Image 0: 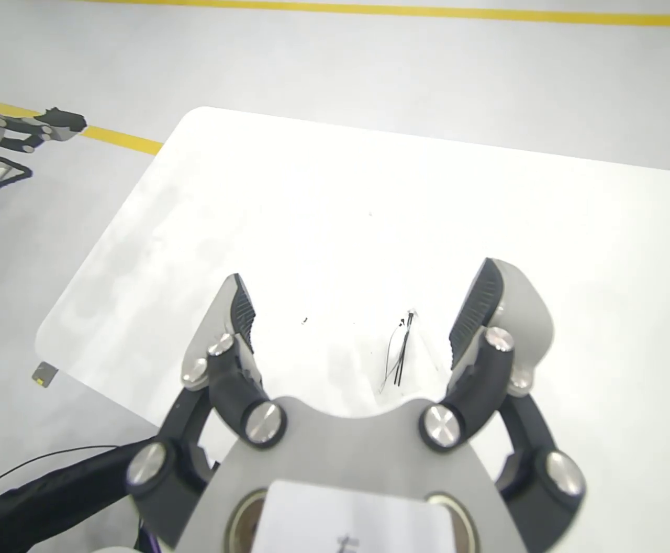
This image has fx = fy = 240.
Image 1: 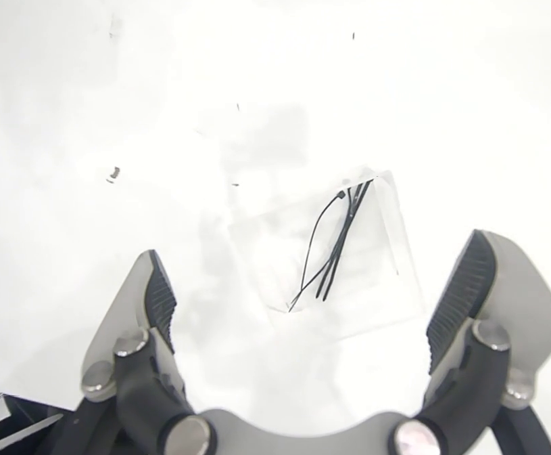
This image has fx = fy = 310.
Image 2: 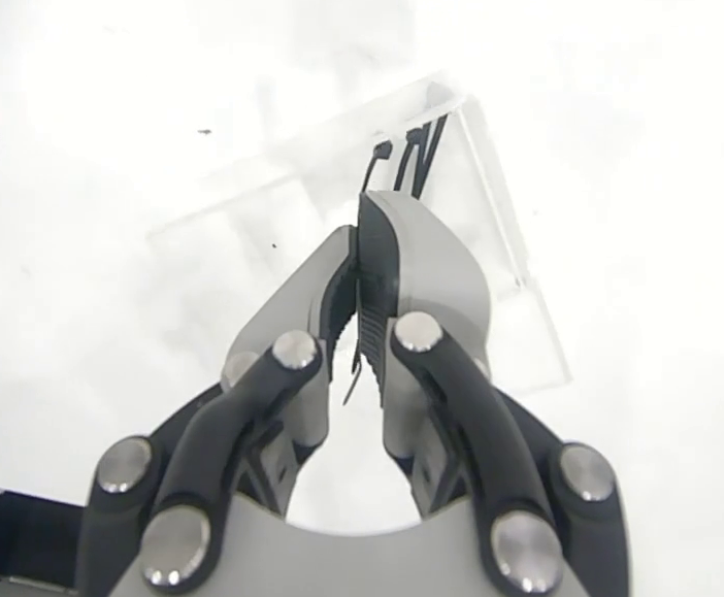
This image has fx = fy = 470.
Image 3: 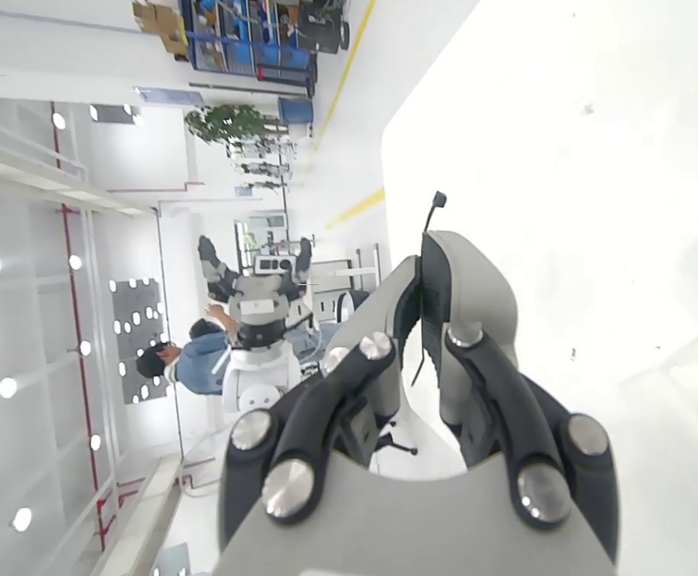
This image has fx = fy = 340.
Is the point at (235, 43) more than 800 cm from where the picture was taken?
No

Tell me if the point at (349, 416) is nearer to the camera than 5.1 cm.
No

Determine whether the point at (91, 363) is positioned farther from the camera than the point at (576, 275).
Yes

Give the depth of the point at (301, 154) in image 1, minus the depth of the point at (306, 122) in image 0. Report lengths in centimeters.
-32.1

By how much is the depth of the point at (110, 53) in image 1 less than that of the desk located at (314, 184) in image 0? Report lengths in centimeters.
26.6

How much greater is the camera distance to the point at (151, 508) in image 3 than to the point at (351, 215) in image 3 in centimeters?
273.8

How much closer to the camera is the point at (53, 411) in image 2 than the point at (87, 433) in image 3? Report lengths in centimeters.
650.6

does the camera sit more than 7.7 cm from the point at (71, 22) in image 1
Yes

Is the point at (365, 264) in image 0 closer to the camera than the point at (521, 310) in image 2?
No

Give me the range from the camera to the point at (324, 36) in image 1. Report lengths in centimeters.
17.0

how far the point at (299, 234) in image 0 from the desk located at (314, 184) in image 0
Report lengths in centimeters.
10.8

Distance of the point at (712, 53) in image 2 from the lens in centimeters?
12.3

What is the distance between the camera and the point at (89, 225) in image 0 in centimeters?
142.2

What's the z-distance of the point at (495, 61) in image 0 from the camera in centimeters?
140.0

